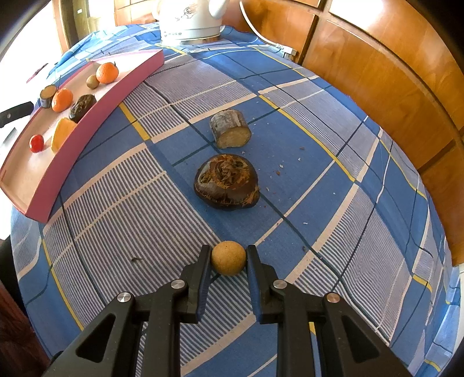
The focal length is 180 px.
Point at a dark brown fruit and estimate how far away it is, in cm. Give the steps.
Position in the image: (226, 181)
Edge pixels: (193, 186), (257, 178)
Size in pixels = sqrt((257 - 193)^2 + (186 - 178)^2) = 64 px
Actual size: about 4.8 cm
Distance from the camera = focal length * actual size / size in pixels = 180 * 4.8 / 64 = 13.5 cm
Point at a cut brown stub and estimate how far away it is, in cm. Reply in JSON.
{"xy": [231, 131], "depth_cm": 14.2}
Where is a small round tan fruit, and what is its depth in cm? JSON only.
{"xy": [228, 255], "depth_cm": 10.4}
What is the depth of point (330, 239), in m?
0.141
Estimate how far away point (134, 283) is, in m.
0.106
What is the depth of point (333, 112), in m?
0.221
